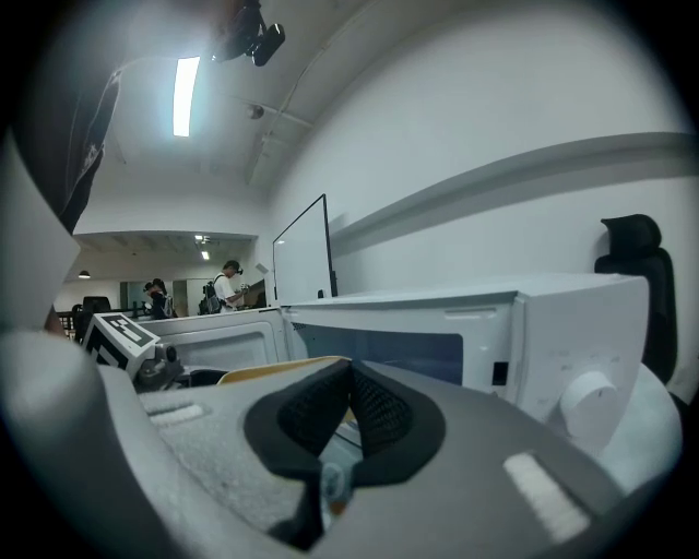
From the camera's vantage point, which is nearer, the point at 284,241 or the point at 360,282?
the point at 360,282

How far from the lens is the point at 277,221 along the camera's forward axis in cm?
230.8

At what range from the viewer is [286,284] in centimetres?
165.4

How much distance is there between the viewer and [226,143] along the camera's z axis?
1.638 metres

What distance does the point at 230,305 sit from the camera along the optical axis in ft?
6.060

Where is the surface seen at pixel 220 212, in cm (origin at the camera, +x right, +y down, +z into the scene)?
(-214.1, -107.9, 220.0)

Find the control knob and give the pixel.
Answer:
(589,402)

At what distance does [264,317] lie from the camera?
0.277 meters

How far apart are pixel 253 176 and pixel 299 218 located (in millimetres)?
1922

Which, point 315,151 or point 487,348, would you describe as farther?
point 315,151

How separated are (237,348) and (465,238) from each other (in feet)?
3.236

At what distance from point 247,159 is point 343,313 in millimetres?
3190

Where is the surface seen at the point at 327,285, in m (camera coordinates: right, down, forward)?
(-0.156, 0.052, 1.106)

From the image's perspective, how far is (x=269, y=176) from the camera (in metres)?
2.405

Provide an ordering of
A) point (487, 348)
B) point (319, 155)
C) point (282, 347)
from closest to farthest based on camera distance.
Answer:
point (487, 348) → point (282, 347) → point (319, 155)

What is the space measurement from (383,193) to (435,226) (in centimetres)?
36.3

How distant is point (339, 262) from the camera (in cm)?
148.1

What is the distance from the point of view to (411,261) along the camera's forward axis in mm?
976
